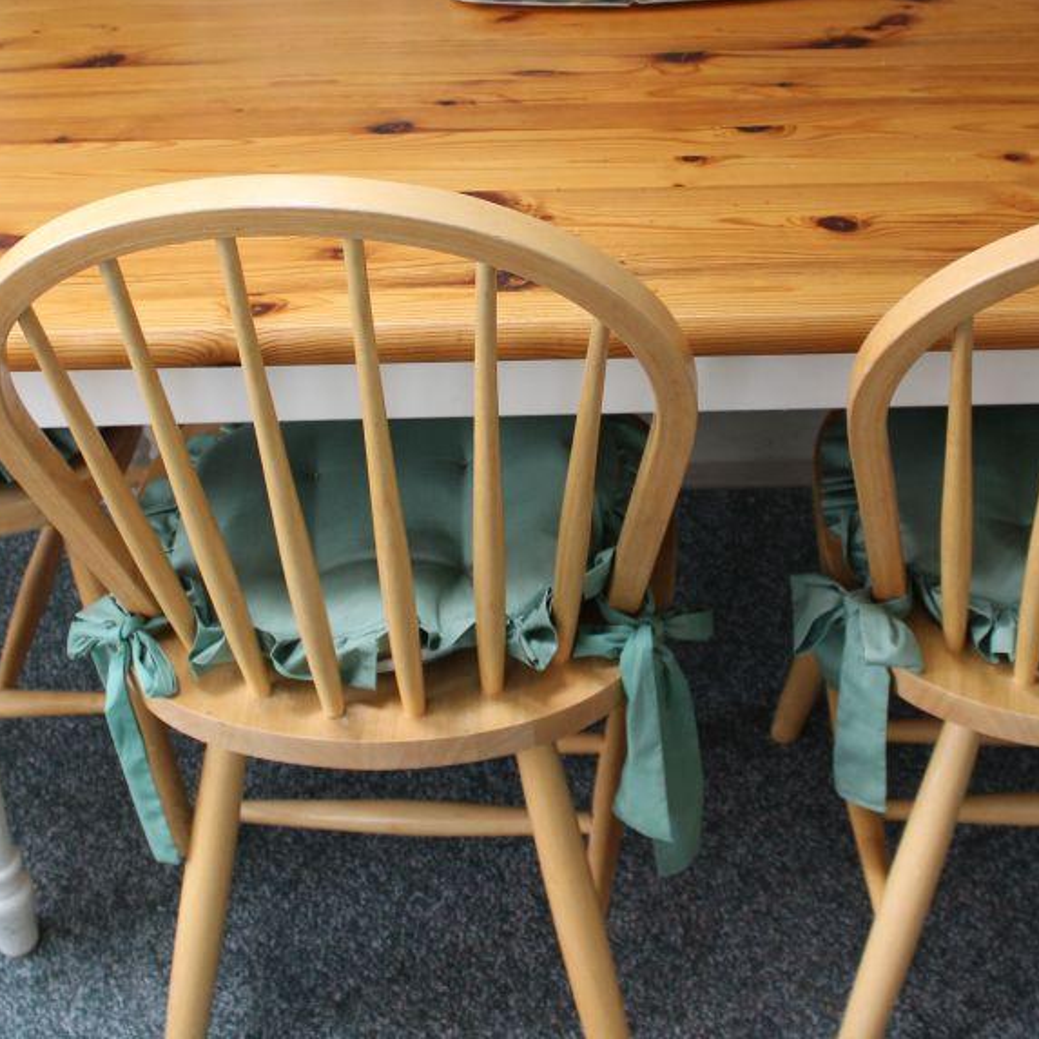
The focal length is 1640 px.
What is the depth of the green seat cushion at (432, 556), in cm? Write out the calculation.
Endpoints: (143, 509), (632, 493)
True size ≈ 38.5 cm
Apparent size = √((632 − 143)² + (509 − 493)²) = 489 px
Depth = focal length × true size ÷ apparent size = 1640 × 38.5 ÷ 489 = 129.1 cm
